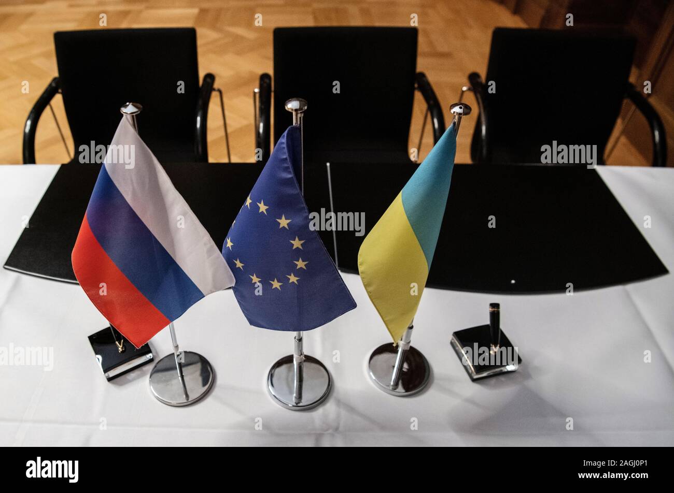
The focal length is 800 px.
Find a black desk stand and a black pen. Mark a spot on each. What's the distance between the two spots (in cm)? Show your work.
Black desk stand: at (486, 348), depth ≈ 110.1 cm
Black pen: at (494, 324), depth ≈ 108.1 cm
Difference in the image plane ≈ 3.6 cm
Depth difference = 110.1 - 108.1 = 2.0 cm
Straight-line distance = √(difference in the image plane² + depth difference²) = √(3.6² + 2.0²) = 4.1 cm
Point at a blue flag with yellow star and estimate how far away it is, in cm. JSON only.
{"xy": [283, 251], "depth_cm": 91.7}
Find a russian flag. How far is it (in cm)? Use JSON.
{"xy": [143, 243], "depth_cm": 92.3}
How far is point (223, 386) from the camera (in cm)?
105.8
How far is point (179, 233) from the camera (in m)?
0.927
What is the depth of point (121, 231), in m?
0.917
